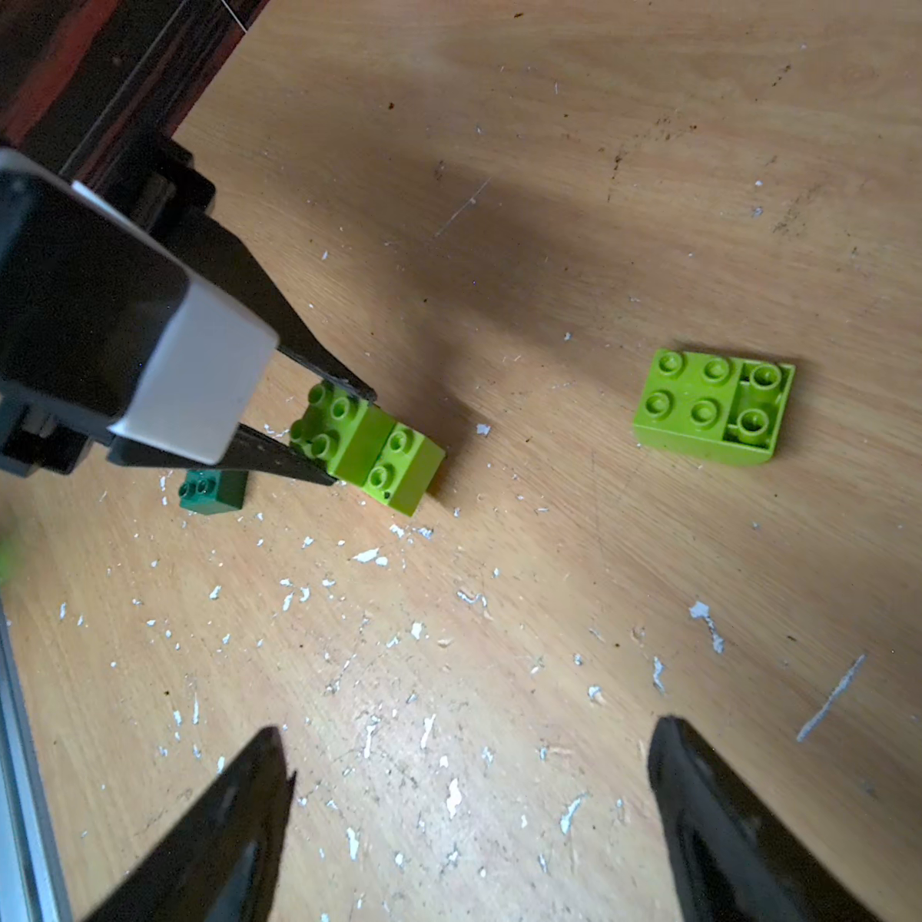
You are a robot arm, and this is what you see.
Aligning with the loose lime green brick located at (x=712, y=406). Lateral correction? Vertical correction? No need to be exact.

Right by 3 inches and up by 1 inch.

How far must I push the gripper forward so the fingertips line up with the loose lime green brick located at (x=712, y=406)? No need to be exact.

4 inches.

